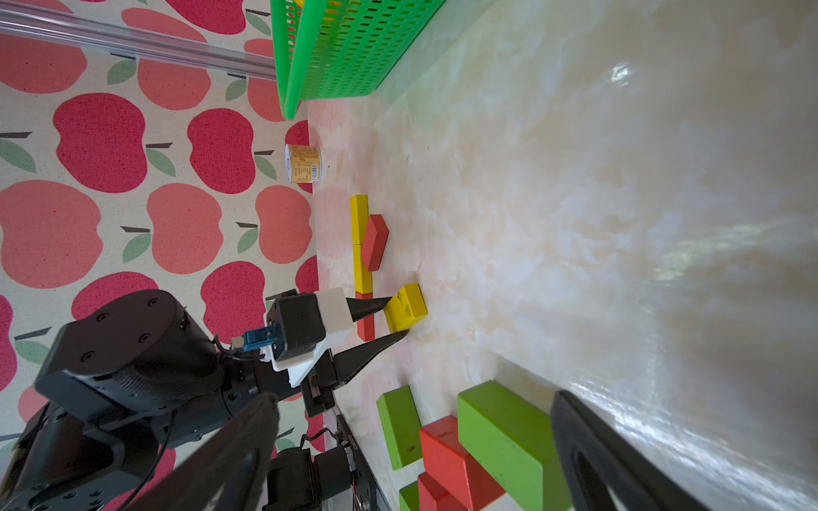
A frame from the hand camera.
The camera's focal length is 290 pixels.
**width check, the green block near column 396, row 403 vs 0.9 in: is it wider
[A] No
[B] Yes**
B

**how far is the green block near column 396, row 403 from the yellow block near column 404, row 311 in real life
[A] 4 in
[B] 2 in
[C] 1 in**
A

